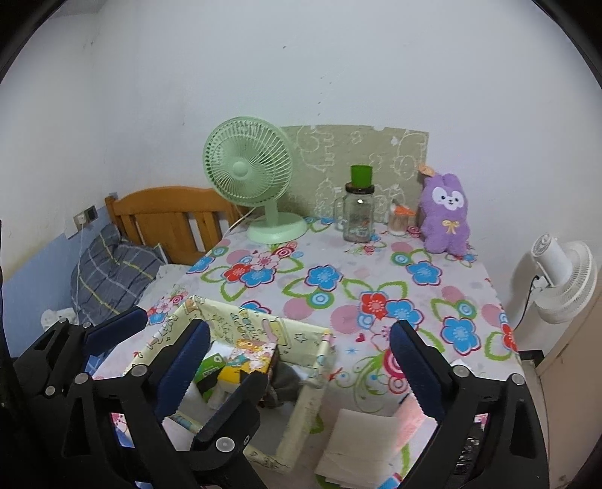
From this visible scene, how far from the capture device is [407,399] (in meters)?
0.23

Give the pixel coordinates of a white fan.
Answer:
(564, 278)

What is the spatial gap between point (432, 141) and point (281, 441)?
69.2 cm

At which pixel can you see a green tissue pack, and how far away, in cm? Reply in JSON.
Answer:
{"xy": [211, 367], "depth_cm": 26.8}

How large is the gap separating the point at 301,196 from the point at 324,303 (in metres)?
0.41

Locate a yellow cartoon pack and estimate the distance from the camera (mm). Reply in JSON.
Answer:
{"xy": [245, 357], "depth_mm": 238}

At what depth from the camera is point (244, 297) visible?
1.429ft

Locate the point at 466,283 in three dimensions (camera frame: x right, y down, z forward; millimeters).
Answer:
(360, 55, 403)

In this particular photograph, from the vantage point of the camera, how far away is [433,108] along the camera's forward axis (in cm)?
44.3

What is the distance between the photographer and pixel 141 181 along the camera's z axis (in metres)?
0.86

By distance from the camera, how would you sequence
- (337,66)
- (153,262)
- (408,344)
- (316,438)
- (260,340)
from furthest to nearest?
(153,262) > (337,66) > (260,340) > (316,438) > (408,344)

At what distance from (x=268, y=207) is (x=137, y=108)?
796 mm

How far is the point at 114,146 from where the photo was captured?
798mm

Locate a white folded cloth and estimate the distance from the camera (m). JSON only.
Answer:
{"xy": [361, 444], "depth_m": 0.179}

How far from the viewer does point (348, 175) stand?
2.061 feet

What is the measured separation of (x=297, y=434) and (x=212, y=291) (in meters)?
0.36

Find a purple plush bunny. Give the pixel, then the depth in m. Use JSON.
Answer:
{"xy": [446, 214], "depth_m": 0.477}

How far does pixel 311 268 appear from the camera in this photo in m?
0.50

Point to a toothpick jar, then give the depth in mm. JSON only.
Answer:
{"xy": [401, 220], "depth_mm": 567}

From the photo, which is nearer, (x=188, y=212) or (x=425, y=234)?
(x=425, y=234)

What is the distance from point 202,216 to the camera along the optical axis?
82.6 centimetres

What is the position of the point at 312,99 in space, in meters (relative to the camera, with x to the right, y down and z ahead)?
(0.038, -0.439, 0.532)

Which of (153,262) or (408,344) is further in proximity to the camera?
(153,262)
